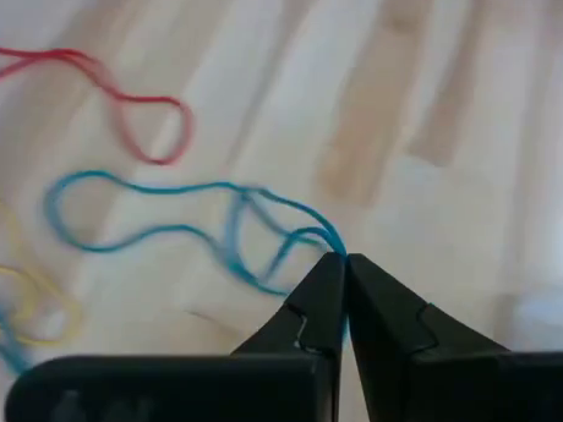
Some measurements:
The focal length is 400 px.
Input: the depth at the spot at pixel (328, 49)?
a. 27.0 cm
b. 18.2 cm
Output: a.
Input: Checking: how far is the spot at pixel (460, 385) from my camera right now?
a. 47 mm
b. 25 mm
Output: a.
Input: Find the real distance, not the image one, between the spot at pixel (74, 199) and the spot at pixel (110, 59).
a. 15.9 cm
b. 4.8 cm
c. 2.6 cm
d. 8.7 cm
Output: d.
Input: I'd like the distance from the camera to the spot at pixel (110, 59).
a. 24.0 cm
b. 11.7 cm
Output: a.
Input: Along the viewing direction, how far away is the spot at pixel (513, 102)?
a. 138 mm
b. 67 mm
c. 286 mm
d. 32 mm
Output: c.
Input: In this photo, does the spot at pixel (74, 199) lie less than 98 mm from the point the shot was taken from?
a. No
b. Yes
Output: a.
